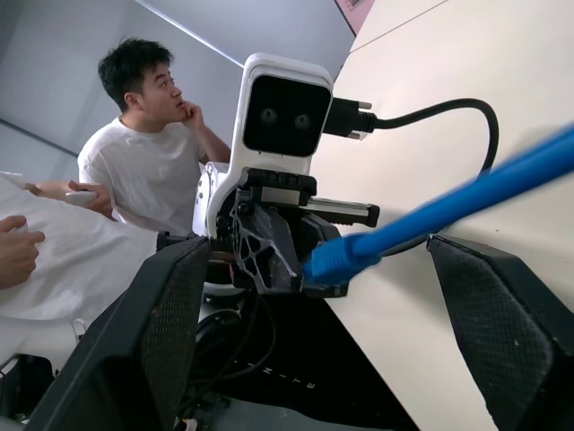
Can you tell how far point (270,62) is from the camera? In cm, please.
16.5 centimeters

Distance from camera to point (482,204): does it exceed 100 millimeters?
no

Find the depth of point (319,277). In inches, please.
3.8 inches

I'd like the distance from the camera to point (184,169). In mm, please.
988 millimeters

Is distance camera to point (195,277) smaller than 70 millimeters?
no

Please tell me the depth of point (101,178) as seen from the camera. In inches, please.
37.4 inches

